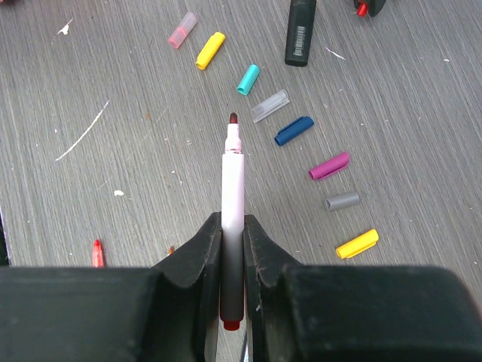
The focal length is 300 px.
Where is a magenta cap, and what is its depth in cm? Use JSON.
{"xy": [339, 162], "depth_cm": 29.0}
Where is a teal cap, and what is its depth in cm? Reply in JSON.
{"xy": [251, 75], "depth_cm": 30.2}
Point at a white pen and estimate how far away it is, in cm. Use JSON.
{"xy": [231, 312], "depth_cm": 11.0}
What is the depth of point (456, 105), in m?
0.314
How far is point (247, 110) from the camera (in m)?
0.307
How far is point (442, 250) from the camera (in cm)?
29.1
